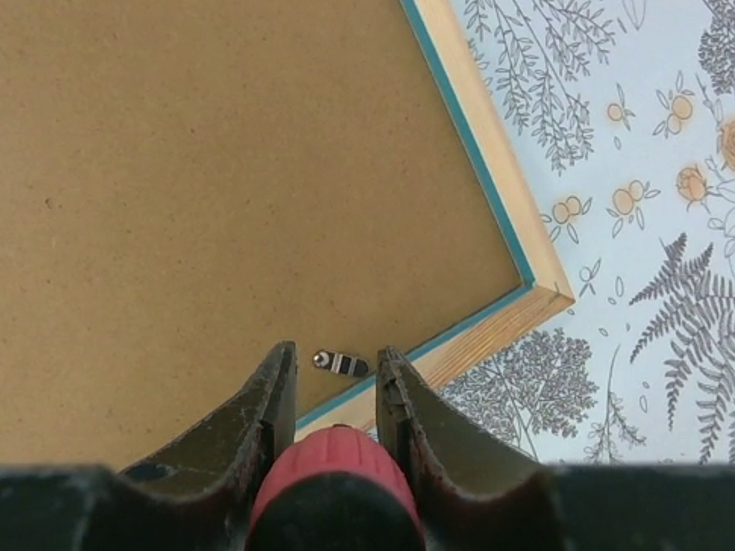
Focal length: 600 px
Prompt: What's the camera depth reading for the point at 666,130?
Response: 30.1 cm

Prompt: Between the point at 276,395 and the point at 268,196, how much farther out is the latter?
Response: 11.5 cm

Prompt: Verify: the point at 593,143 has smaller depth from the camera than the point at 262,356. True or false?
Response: False

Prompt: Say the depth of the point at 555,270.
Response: 25.4 cm

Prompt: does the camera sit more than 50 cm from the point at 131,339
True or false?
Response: False

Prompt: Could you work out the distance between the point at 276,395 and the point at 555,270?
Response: 17.6 cm

